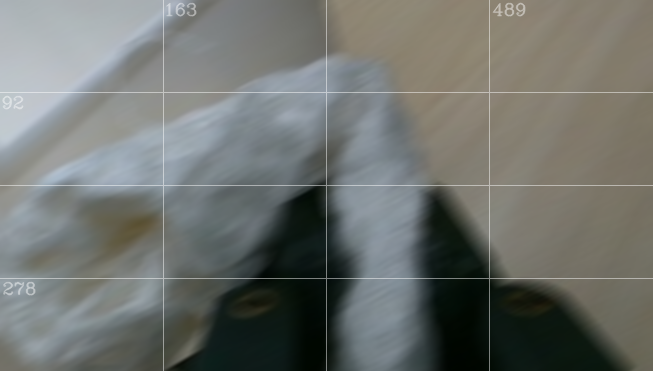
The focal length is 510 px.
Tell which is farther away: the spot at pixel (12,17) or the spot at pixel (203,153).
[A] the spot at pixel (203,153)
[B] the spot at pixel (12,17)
[B] the spot at pixel (12,17)
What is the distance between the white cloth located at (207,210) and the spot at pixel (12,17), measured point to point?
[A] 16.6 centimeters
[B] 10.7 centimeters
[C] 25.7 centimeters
[C] 25.7 centimeters
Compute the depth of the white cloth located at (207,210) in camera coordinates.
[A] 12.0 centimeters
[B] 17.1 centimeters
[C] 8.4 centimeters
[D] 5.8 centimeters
[C] 8.4 centimeters
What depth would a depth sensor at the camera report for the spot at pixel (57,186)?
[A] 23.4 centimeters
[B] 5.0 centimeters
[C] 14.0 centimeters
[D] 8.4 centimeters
[D] 8.4 centimeters
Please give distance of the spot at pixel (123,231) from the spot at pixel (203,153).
2.0 centimeters
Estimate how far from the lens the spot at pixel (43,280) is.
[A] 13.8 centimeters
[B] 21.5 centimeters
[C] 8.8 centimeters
[C] 8.8 centimeters
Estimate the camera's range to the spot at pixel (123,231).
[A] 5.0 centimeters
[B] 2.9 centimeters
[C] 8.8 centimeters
[C] 8.8 centimeters
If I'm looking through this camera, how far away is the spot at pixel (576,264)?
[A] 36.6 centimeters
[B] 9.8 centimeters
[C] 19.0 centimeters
[C] 19.0 centimeters
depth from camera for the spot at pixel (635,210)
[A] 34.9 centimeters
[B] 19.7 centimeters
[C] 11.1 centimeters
[B] 19.7 centimeters
